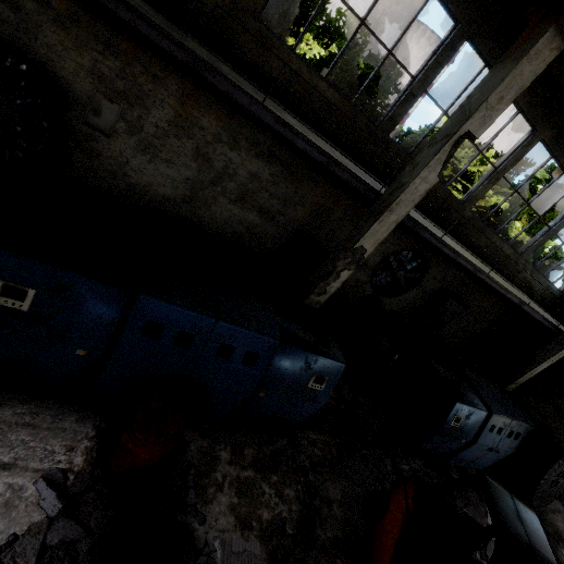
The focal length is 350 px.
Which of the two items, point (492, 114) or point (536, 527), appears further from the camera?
point (492, 114)

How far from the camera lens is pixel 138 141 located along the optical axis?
26.5ft

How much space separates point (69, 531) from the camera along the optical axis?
362cm

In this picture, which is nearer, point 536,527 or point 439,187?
point 536,527

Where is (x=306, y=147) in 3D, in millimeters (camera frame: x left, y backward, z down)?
(-456, -6448, -2451)

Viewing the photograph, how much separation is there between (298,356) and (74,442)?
10.4ft

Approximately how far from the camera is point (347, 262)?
768cm

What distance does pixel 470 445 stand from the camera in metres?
8.55

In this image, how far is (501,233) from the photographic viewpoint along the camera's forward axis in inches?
665

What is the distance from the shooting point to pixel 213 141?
27.4 feet

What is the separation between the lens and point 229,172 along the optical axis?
8906 millimetres

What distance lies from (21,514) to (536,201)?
22.6m

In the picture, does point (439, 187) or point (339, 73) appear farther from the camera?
point (339, 73)

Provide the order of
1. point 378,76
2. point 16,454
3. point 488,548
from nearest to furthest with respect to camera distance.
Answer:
point 16,454, point 488,548, point 378,76

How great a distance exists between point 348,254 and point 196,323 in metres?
4.15

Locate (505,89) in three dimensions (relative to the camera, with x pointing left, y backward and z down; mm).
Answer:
(-3747, -5860, -3203)

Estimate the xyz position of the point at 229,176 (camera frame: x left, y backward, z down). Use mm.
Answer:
(1333, -8974, -2659)

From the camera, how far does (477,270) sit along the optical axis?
943 centimetres

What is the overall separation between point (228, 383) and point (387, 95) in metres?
23.0

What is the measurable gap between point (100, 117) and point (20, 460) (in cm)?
673

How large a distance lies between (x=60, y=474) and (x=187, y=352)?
1911 mm

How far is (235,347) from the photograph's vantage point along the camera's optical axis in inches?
193

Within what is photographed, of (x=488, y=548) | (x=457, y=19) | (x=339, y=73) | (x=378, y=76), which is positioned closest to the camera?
(x=488, y=548)
